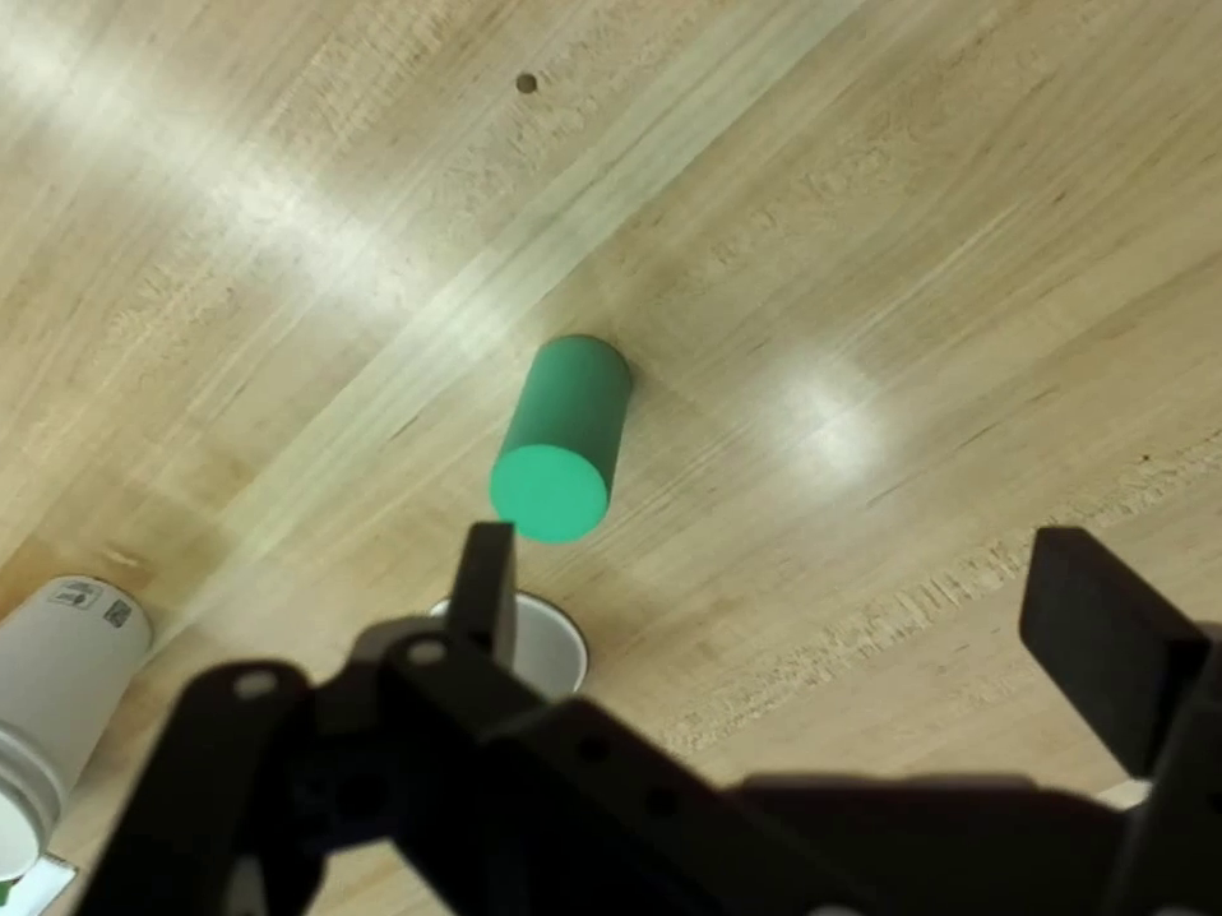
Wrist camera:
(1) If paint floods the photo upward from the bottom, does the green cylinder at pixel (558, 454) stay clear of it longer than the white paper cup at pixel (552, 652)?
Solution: Yes.
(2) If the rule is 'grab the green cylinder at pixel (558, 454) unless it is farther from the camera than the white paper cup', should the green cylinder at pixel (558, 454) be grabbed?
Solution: Yes.
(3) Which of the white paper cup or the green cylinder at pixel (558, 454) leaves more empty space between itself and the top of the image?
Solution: The white paper cup.
